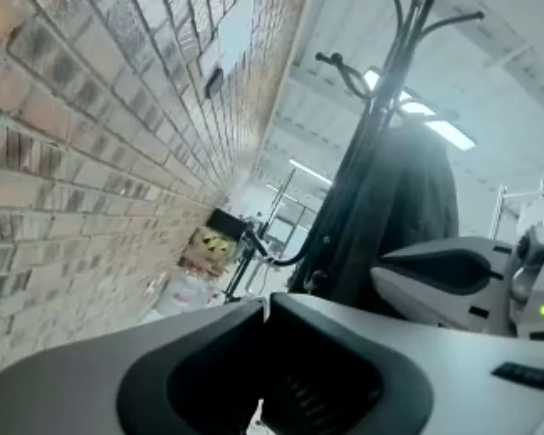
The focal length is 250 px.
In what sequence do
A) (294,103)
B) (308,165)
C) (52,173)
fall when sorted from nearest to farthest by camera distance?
(52,173), (294,103), (308,165)

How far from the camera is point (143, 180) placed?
2.200 feet

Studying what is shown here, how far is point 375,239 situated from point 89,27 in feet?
1.408

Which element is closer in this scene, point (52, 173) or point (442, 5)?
point (52, 173)

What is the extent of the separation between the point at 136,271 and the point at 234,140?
100.7 centimetres

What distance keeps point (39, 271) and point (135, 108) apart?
38.7 cm

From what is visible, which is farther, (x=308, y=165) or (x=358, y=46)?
(x=308, y=165)

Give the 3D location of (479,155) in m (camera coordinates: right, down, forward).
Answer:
(2.370, -0.627, 2.377)

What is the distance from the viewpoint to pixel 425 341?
0.233 ft

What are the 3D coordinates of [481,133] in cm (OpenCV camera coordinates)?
(212.1, -77.0, 205.3)

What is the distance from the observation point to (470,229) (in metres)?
4.407

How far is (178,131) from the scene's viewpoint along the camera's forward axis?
28.08 inches

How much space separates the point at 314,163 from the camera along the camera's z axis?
13.380 feet

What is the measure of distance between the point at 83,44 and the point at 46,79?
69mm

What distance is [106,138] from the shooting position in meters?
0.411

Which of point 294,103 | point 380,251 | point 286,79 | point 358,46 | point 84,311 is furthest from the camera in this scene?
point 294,103

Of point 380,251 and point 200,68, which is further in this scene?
point 200,68

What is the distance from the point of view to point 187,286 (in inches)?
88.40

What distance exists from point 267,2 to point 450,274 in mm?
988

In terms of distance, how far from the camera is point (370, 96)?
413 millimetres

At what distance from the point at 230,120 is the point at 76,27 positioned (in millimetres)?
1076

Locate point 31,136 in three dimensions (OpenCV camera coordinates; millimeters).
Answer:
(-320, -95, 245)

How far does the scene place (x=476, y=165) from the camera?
101.87 inches
